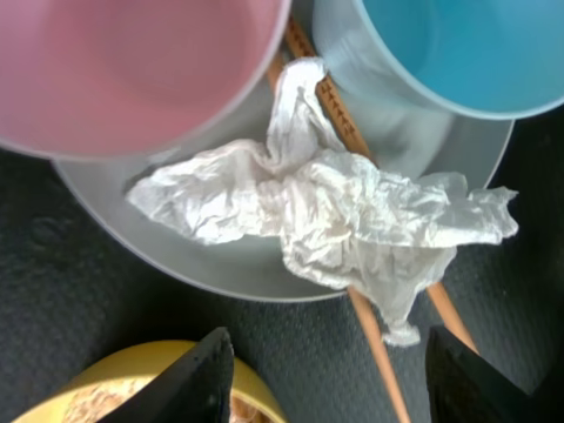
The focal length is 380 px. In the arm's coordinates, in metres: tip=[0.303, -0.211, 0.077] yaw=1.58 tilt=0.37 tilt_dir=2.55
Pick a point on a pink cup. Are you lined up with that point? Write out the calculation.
Pink cup: pixel (94, 78)
Spot straight below the gripper: (299, 275)
Gap right in the image ≈ -0.072 m
Gap up in the image ≈ 0.075 m
Image right, in the arm's axes = (cos(yaw), sin(yaw)) = (cos(1.58), sin(1.58)) = (-0.009, 1.000)
Image up, in the arm's axes = (-sin(yaw), cos(yaw)) = (-1.000, -0.009)
Move = gap right · image right + gap up · image up = -0.072 · (-0.009, 1.000) + 0.075 · (-1.000, -0.009) = (-0.074, -0.073) m
Target = tip + move = (0.303, -0.211) + (-0.074, -0.073) = (0.229, -0.284) m
Length of the move = √((-0.074)² + (-0.073)²) = 0.104 m
Lined up (within 0.02 m)? 0.104 ≥ 0.02, so no
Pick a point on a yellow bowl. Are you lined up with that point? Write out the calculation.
Yellow bowl: pixel (141, 360)
Spot straight below the gripper: (299, 275)
Gap right in the image ≈ -0.059 m
Gap up in the image ≈ -0.028 m
Image right, in the arm's axes = (cos(yaw), sin(yaw)) = (cos(1.58), sin(1.58)) = (-0.009, 1.000)
Image up, in the arm's axes = (-sin(yaw), cos(yaw)) = (-1.000, -0.009)
Move = gap right · image right + gap up · image up = -0.059 · (-0.009, 1.000) + (-0.028) · (-1.000, -0.009) = (0.029, -0.059) m
Target = tip + move = (0.303, -0.211) + (0.029, -0.059) = (0.332, -0.270) m
Length of the move = √(0.029² + (-0.059)²) = 0.066 m
Lined up (within 0.02 m)? 0.066 ≥ 0.02, so no
